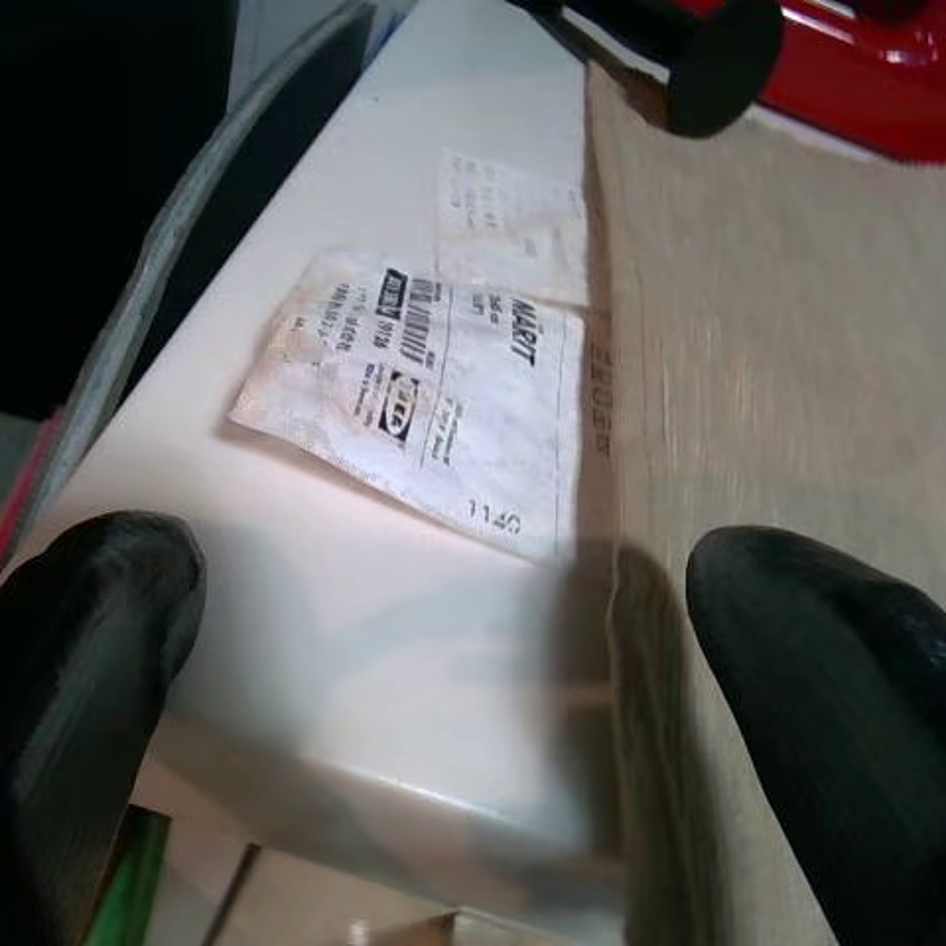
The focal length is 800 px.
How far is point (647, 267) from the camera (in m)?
0.189
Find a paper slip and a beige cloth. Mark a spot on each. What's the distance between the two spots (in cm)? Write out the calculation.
Paper slip: pixel (428, 385), depth ~ 13.8 cm
Beige cloth: pixel (809, 300), depth ~ 20.2 cm
Offset in the image plane ~ 10.4 cm
Depth offset = 20.2 - 13.8 = 6.4 cm
Total distance = sqrt(offset in the image plane**2 + depth offset**2) = sqrt(10.4**2 + 6.4**2) = 12.2 cm
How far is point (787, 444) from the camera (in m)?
0.153
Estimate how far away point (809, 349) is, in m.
0.183
